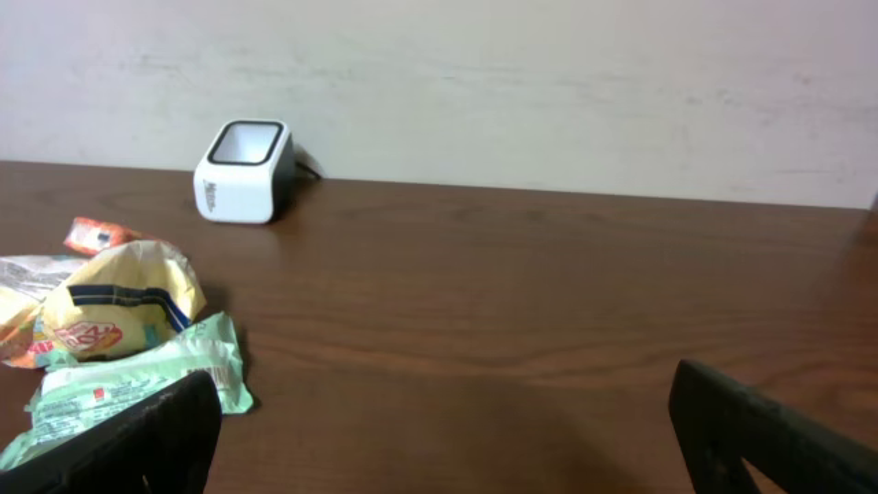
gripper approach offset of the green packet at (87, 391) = 4.9 in
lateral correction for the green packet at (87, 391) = left
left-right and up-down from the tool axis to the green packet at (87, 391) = left: 8.0 in and down: 4.4 in
